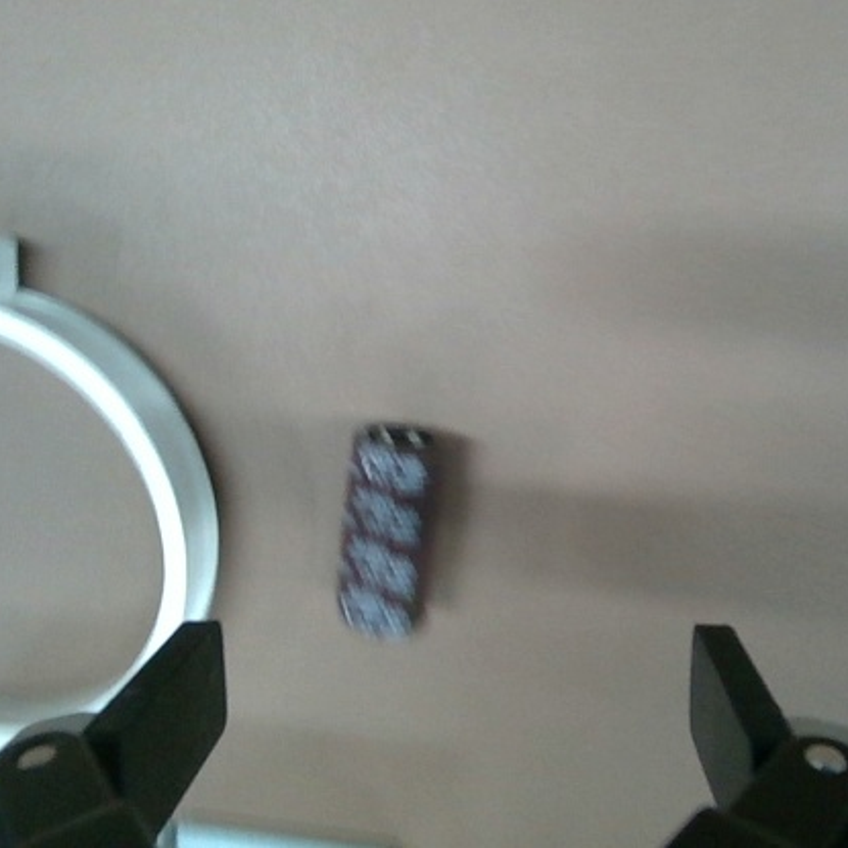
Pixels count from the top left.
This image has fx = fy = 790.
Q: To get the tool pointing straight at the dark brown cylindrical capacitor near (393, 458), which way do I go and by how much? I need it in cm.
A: 2.4 left, then 2.8 up
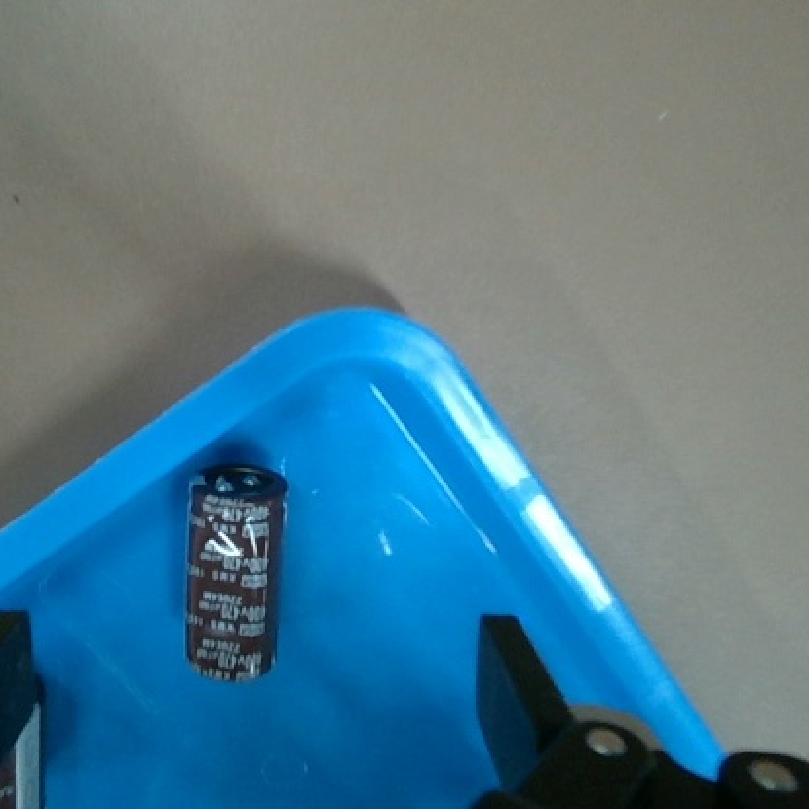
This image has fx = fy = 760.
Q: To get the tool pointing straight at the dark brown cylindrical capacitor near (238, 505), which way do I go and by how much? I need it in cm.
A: 0.8 left, then 1.8 up
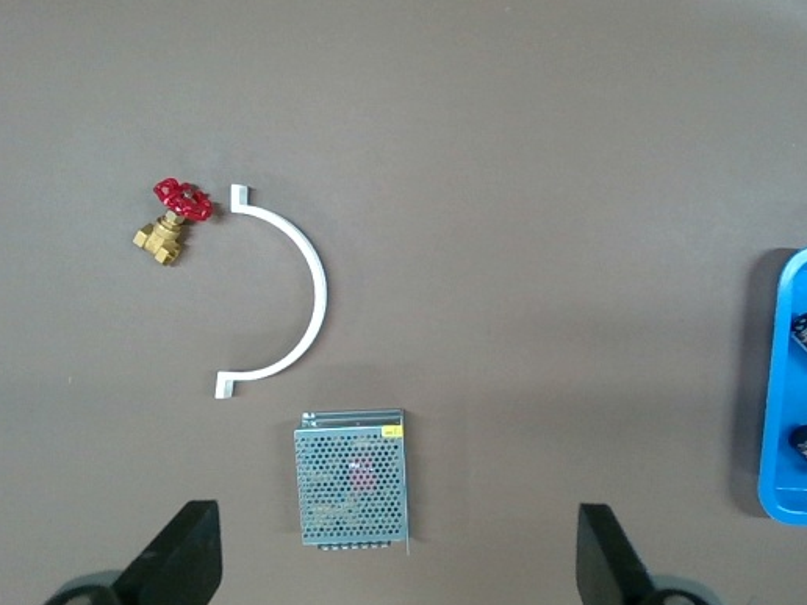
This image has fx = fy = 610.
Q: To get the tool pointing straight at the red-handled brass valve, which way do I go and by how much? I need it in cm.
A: 21.0 left, then 12.1 up
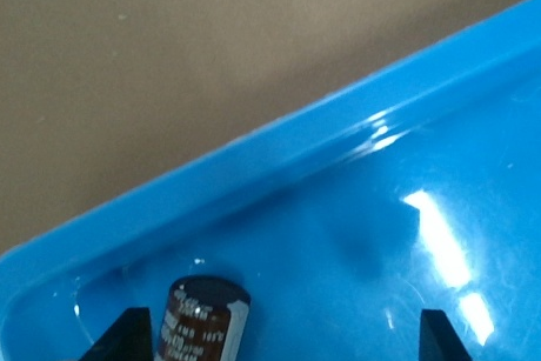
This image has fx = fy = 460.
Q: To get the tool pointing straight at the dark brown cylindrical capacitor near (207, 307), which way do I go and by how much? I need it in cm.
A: 2.6 left, then 1.4 up
